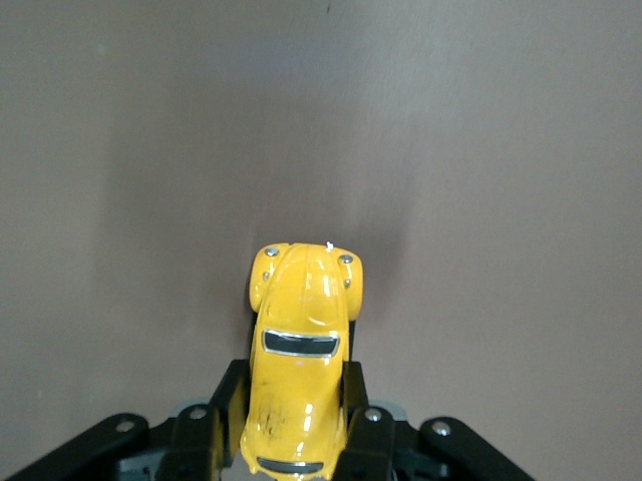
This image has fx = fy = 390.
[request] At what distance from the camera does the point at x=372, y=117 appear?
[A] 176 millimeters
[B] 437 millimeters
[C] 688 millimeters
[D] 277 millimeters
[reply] [A] 176 millimeters
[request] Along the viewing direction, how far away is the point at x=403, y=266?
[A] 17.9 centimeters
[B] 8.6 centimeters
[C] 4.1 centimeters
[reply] [A] 17.9 centimeters
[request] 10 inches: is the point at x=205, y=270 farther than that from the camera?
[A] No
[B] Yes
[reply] [A] No
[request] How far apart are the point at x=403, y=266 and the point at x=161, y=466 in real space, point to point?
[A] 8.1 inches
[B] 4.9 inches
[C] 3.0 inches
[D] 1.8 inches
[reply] [B] 4.9 inches
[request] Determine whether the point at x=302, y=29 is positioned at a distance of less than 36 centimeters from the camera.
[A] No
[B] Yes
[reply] [B] Yes
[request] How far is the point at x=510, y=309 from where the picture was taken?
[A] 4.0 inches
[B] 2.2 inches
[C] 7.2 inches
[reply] [C] 7.2 inches
